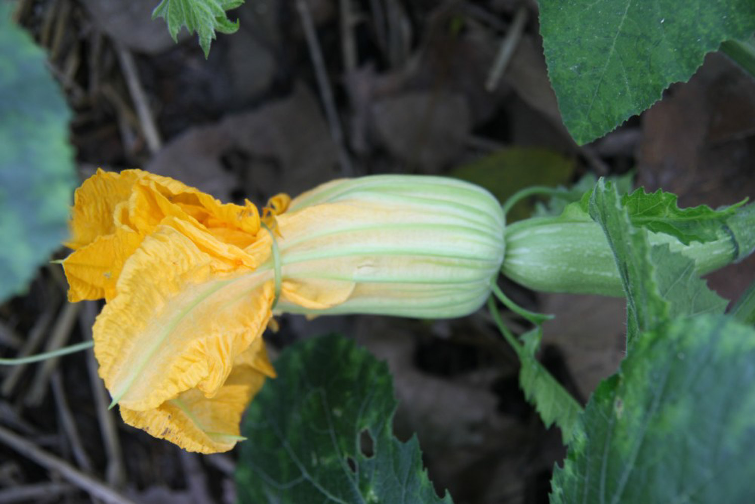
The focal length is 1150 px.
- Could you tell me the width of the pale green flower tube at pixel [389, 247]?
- 4.7 centimeters
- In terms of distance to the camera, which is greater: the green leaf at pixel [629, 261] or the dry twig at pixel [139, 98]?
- The dry twig
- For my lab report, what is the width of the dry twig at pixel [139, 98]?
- 0.6 centimeters
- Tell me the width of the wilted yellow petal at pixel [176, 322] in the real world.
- 4.6 centimeters
